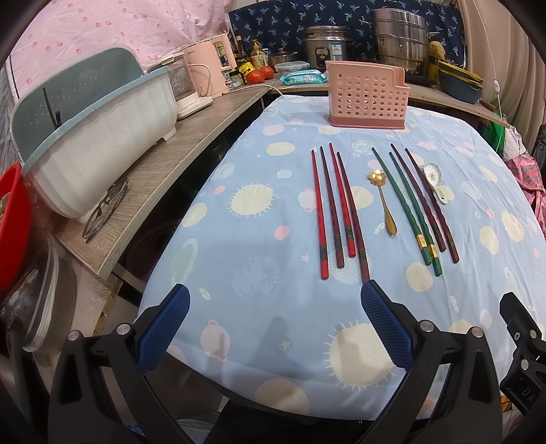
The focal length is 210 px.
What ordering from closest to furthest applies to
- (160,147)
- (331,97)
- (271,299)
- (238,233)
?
(271,299) < (238,233) < (331,97) < (160,147)

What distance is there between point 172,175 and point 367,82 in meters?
0.410

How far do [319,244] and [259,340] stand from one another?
4.78 inches

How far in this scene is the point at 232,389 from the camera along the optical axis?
0.464 ft

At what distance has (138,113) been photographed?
31.6 centimetres

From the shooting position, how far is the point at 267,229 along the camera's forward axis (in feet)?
0.845

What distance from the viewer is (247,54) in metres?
0.910

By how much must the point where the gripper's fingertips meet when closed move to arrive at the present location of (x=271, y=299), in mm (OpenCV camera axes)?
(-2, 42, 67)

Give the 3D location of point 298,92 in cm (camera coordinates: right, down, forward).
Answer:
(9.2, -47.7, 67.1)

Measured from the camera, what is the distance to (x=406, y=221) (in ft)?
0.748

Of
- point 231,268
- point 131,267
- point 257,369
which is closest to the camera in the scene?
point 257,369

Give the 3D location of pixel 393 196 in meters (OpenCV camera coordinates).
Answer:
(0.167, -0.035, 0.258)

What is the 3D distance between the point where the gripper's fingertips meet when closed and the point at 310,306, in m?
0.079

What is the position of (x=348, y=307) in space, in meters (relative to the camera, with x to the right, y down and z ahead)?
(0.071, 0.080, 0.177)

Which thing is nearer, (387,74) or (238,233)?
(238,233)

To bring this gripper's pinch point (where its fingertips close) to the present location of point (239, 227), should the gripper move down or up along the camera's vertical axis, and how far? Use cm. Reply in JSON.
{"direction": "up", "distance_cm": 2.8}

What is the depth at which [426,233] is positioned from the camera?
8.08 inches

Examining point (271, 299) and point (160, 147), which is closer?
point (271, 299)

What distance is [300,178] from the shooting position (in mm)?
312

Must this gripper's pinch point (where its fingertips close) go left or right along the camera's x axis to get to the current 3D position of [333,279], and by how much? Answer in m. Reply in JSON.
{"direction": "right", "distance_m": 0.061}

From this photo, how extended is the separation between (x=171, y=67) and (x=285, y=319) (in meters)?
0.700

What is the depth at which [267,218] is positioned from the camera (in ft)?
0.886

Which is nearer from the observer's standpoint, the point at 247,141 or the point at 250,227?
the point at 250,227

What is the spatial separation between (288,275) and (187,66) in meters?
0.708

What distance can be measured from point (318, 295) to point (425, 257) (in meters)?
0.130

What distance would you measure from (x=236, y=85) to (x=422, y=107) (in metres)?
0.825

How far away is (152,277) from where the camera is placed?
0.805ft
